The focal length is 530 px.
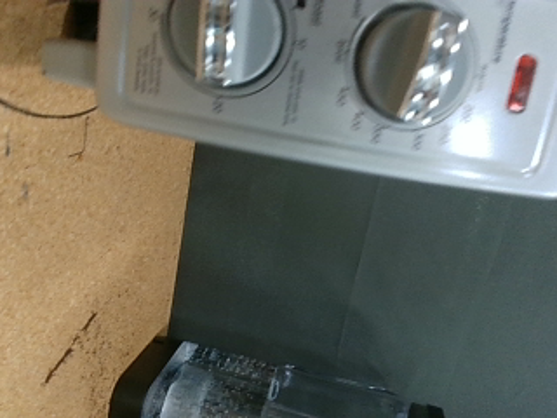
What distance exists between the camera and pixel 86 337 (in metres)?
0.396

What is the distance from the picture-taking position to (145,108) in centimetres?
18.3

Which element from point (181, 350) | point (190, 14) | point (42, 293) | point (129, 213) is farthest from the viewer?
point (181, 350)

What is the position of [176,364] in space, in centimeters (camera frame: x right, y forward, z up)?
(-11.1, 53.8, -15.9)

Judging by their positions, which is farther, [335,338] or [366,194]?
[335,338]

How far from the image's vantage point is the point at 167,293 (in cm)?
58.3

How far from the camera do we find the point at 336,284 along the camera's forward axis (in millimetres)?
564

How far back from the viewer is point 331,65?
0.575 feet

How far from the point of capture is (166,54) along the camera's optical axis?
0.581 ft

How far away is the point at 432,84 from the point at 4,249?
228mm

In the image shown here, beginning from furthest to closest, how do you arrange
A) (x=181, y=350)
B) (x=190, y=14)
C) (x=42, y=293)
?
(x=181, y=350)
(x=42, y=293)
(x=190, y=14)

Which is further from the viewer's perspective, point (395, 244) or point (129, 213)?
point (395, 244)

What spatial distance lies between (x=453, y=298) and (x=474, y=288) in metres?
0.023

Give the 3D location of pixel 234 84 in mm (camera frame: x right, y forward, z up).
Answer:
(-18, 178, 41)

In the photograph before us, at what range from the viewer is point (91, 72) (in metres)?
0.194

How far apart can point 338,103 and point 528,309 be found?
1.441 feet

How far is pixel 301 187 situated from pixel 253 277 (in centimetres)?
11.8

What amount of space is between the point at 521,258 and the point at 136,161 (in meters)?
0.368

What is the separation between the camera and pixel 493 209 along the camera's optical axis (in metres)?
0.510

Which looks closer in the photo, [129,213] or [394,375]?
[129,213]

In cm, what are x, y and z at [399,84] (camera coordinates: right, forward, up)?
(3.5, 16.5, 3.8)

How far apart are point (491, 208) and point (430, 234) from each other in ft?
0.202

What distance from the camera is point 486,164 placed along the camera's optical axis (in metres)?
0.188
